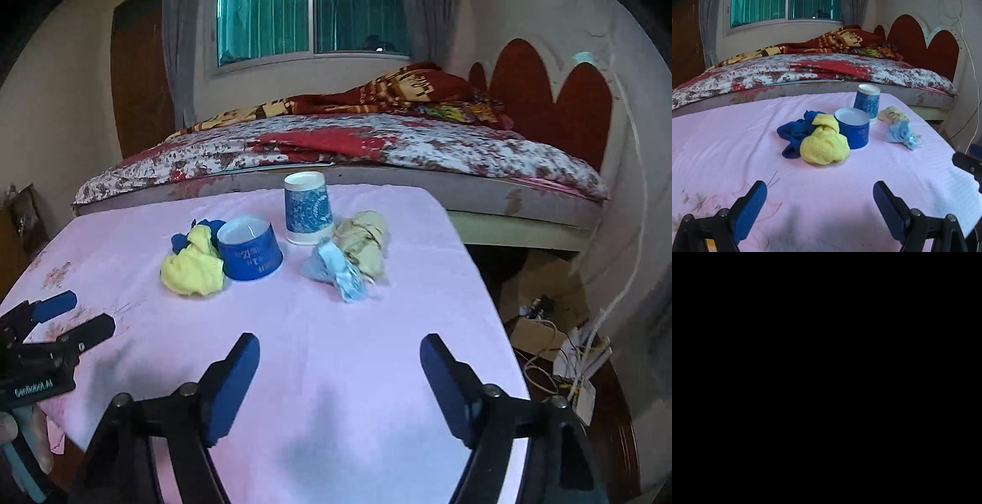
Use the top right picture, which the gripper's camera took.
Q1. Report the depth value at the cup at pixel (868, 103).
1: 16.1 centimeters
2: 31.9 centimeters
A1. 2

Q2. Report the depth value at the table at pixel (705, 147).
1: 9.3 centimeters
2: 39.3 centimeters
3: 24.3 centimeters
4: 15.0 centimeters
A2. 3

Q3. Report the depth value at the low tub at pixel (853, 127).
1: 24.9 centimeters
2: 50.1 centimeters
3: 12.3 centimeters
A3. 1

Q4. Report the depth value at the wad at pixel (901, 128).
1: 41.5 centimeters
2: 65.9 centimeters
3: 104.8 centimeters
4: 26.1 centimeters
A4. 4

